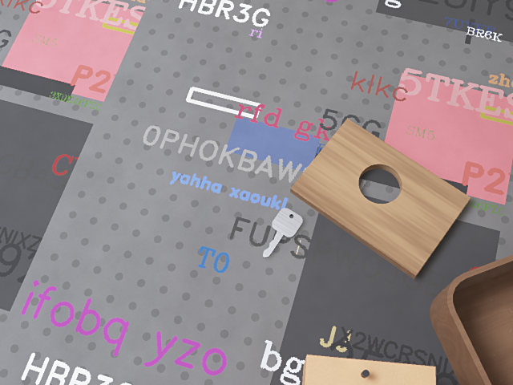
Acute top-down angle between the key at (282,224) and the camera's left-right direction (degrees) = 56 degrees
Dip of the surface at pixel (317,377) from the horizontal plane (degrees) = 0 degrees
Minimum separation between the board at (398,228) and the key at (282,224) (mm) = 14 mm
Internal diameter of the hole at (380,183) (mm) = 38 mm
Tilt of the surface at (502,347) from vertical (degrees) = 90 degrees
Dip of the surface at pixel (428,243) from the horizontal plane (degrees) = 0 degrees
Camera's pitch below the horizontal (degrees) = 68 degrees
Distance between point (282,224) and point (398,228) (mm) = 100 mm
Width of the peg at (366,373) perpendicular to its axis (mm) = 5 mm
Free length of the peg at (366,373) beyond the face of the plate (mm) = 10 mm
